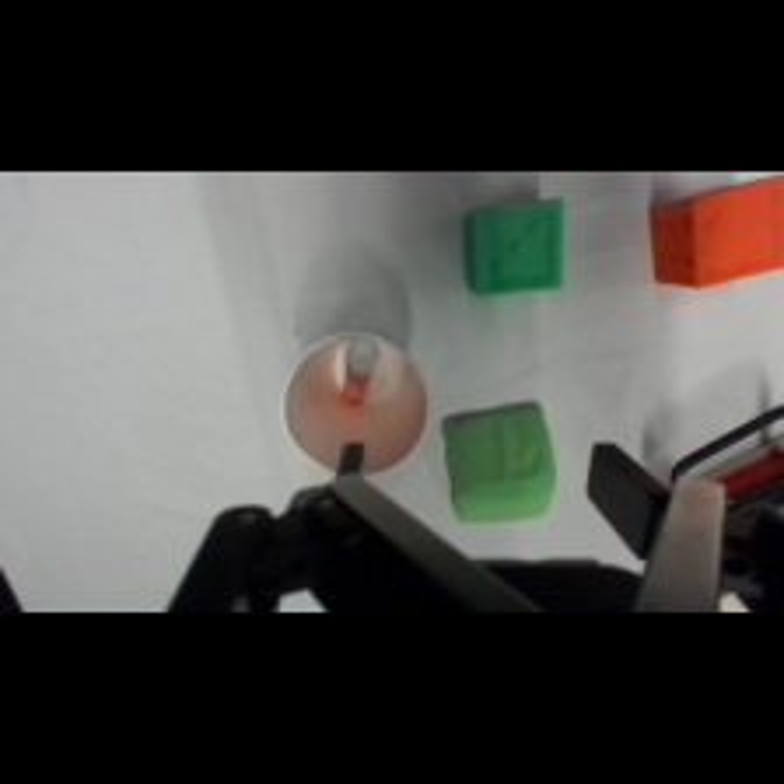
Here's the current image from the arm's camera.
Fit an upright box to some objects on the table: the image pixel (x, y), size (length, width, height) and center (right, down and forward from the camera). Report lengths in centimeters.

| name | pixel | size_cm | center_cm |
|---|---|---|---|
| green plastic block | [502, 463] | [8.2, 8.1, 4.5] | [8.5, 5.7, 33.9] |

